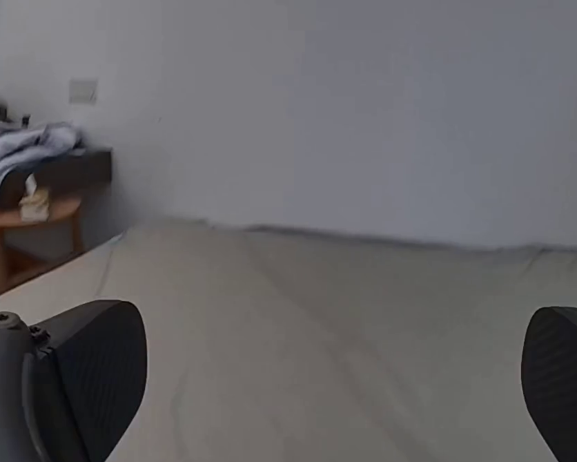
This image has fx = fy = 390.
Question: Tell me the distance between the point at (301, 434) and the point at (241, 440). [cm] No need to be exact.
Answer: 9cm

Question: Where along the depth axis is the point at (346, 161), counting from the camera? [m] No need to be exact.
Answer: 1.36m

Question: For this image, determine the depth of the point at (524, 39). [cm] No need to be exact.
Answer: 105cm

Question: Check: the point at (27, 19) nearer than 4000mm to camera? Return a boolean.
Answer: true

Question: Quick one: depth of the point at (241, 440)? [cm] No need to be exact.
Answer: 58cm

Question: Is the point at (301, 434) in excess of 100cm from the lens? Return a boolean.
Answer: false

